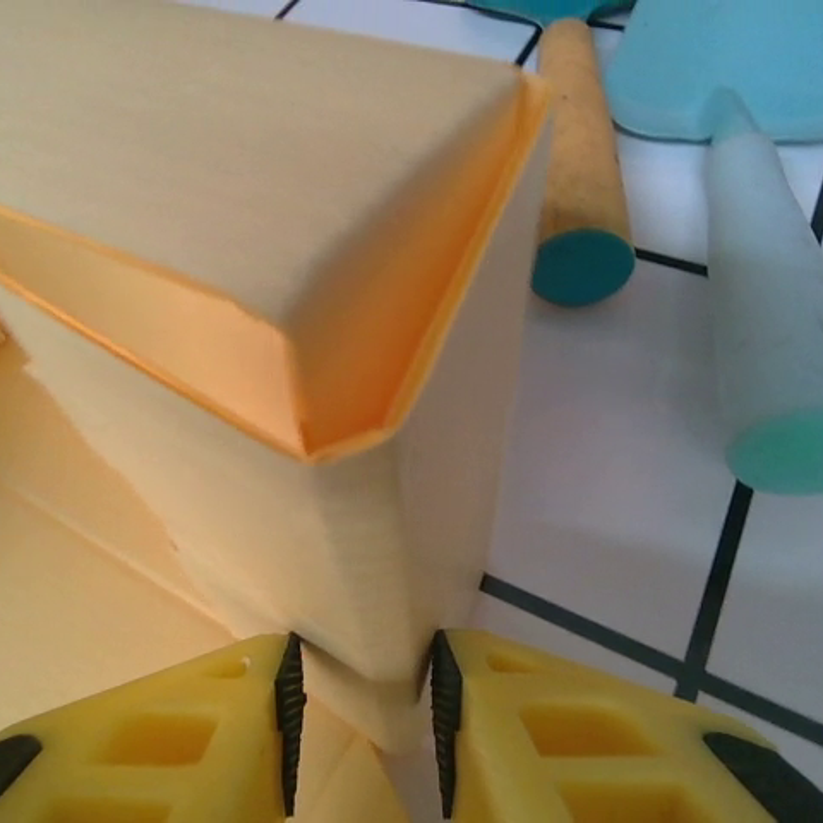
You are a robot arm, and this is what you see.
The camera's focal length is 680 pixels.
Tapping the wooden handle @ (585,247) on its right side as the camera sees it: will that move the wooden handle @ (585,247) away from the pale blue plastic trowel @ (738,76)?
yes
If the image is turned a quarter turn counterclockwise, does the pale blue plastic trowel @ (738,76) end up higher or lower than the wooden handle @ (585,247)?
higher
